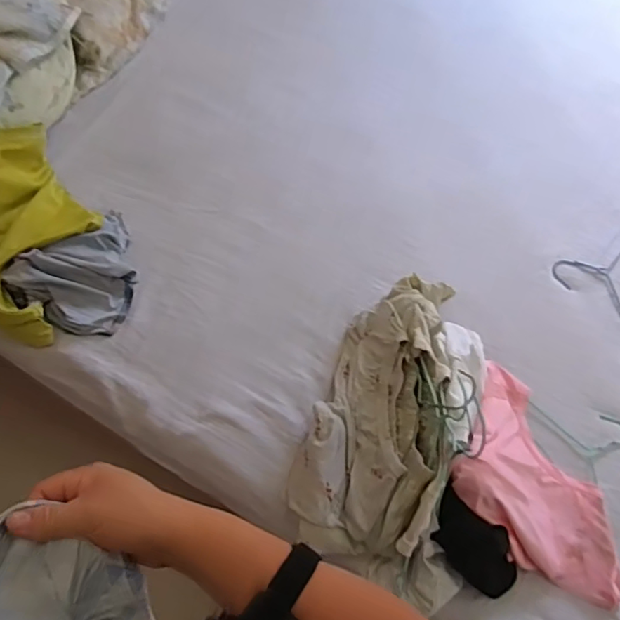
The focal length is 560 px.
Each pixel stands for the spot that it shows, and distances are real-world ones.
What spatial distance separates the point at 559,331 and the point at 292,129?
2.115ft

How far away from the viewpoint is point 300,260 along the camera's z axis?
1060mm

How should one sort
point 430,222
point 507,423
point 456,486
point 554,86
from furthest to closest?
point 554,86, point 430,222, point 507,423, point 456,486

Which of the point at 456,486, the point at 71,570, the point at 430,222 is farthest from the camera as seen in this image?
the point at 430,222

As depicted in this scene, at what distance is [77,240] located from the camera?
0.983m

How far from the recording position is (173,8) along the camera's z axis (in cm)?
133.8

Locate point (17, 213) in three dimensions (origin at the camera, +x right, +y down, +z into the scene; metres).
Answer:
(-0.538, -0.176, 1.002)

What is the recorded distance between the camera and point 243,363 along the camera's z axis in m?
0.979

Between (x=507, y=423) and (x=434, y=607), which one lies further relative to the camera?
(x=507, y=423)

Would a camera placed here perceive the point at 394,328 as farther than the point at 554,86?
No

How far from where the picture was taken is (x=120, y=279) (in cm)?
99.6

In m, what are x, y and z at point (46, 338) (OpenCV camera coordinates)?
(-0.456, 0.050, 0.929)

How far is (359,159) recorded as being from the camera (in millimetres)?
1158

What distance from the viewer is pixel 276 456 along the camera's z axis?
902 mm

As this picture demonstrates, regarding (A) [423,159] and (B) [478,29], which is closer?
(A) [423,159]

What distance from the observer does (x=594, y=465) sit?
3.072ft

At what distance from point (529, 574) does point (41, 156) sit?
1.126 metres

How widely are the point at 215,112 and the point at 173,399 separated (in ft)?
2.034

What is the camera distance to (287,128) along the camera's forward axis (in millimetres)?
1164

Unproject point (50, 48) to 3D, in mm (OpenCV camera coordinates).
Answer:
(-503, -502, 1091)

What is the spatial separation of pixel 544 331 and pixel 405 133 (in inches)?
19.16

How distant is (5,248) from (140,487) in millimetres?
737

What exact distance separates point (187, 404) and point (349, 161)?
578 mm
